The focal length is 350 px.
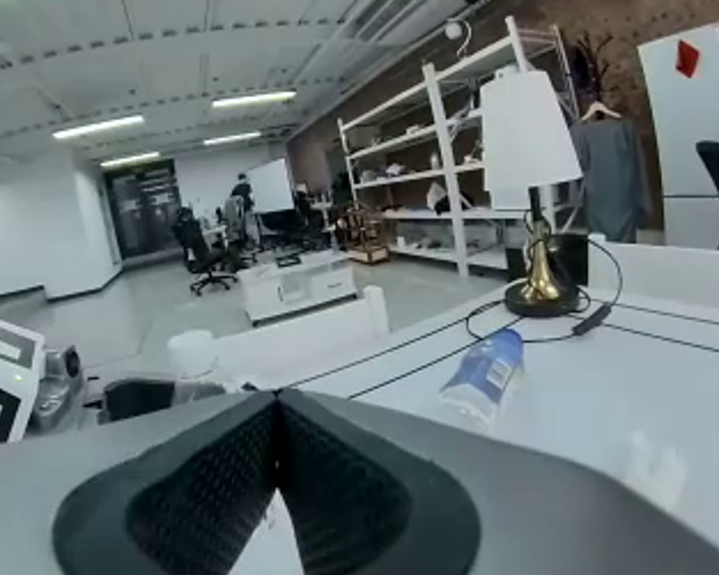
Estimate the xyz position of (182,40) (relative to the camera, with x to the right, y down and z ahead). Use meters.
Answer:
(-1.684, -2.449, 2.572)

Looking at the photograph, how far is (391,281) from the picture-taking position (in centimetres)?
366.8

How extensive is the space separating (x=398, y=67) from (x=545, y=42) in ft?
7.265

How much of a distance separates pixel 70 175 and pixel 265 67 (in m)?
3.327

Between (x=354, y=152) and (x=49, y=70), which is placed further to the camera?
(x=354, y=152)

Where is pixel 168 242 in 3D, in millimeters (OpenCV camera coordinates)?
(-2909, -625, 4745)

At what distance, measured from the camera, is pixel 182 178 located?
4.601 m

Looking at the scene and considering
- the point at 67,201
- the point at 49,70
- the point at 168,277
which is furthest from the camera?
the point at 168,277

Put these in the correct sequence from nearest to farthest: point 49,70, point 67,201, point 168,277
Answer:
point 49,70 < point 67,201 < point 168,277

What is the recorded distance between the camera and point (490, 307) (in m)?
0.643

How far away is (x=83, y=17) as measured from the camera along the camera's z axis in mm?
1657

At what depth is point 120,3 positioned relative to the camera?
1705 mm

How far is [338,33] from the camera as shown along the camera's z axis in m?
3.156

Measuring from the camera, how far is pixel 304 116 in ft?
16.864

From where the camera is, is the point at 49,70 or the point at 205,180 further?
the point at 205,180

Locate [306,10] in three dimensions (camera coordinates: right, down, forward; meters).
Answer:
(-0.412, -2.762, 2.771)

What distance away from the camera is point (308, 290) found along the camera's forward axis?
120.15 inches

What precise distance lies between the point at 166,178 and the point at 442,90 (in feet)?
13.394

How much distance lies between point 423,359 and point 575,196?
7.731ft

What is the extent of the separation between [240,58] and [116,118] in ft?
5.934

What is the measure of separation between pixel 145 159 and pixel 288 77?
2.583m

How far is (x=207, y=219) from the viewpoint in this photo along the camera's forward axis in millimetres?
4894

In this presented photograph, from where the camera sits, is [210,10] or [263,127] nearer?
[210,10]
